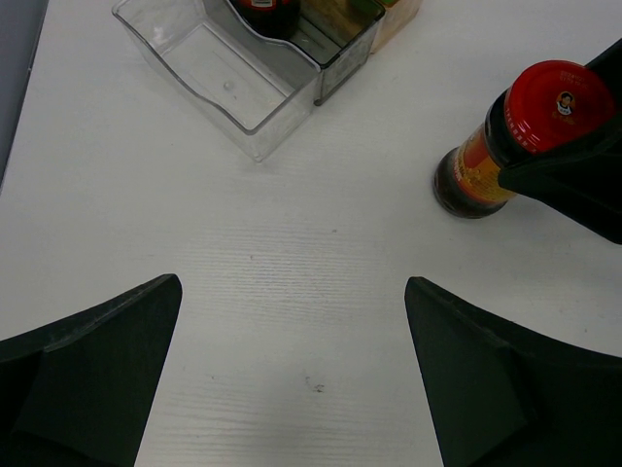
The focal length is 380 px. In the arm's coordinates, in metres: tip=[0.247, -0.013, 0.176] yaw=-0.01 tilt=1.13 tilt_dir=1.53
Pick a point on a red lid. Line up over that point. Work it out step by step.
Red lid: at (544, 97)
Going straight down, the gripper lands at: (289, 310)
Offset right in the picture ≈ 0.143 m
Offset up in the picture ≈ 0.110 m
Picture right, in the arm's axes = (cos(yaw), sin(yaw)) = (cos(-0.01), sin(-0.01)) = (1.000, -0.010)
Picture up, in the arm's axes = (-sin(yaw), cos(yaw)) = (0.010, 1.000)
Move = offset right · picture right + offset up · picture up = 0.143 · (1.000, -0.010) + 0.110 · (0.010, 1.000) = (0.144, 0.109) m
Target = tip + move = (0.247, -0.013) + (0.144, 0.109) = (0.391, 0.096) m
Distance to move = √(0.144² + 0.109²) = 0.181 m
Already lined up (within 0.02 m)? 0.181 ≥ 0.02, so no
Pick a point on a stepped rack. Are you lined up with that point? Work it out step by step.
Stepped rack: at (244, 88)
Going straight down, the gripper lands at: (289, 310)
Offset right in the picture ≈ -0.045 m
Offset up in the picture ≈ 0.206 m
Picture right, in the arm's axes = (cos(yaw), sin(yaw)) = (cos(-0.01), sin(-0.01)) = (1.000, -0.010)
Picture up, in the arm's axes = (-sin(yaw), cos(yaw)) = (0.010, 1.000)
Move = offset right · picture right + offset up · picture up = -0.045 · (1.000, -0.010) + 0.206 · (0.010, 1.000) = (-0.043, 0.206) m
Target = tip + move = (0.247, -0.013) + (-0.043, 0.206) = (0.204, 0.193) m
Distance to move = √((-0.043)² + 0.206²) = 0.210 m
Lined up (within 0.02 m)? 0.210 ≥ 0.02, so no
